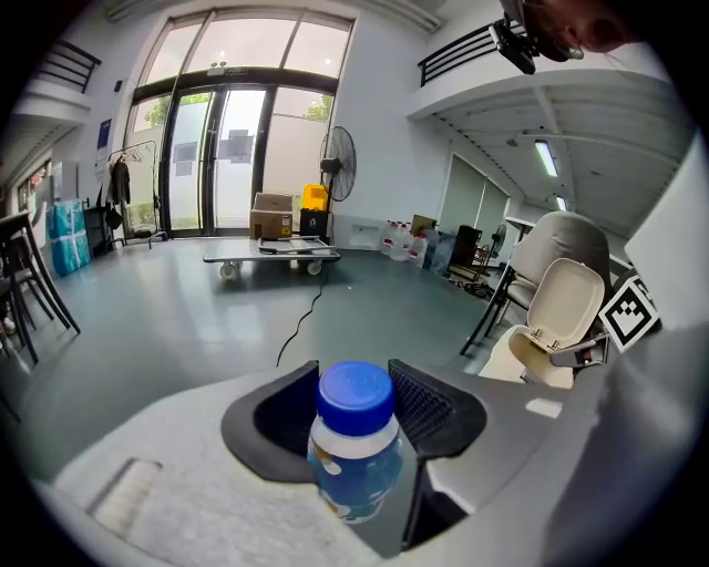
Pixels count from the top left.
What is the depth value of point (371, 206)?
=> About 2.58 m.
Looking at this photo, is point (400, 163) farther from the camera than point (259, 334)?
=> yes
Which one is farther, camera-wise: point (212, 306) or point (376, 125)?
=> Point (376, 125) is the more distant one.
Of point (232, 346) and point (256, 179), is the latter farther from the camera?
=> yes
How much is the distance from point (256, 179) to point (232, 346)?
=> Roughly 2.50 m.
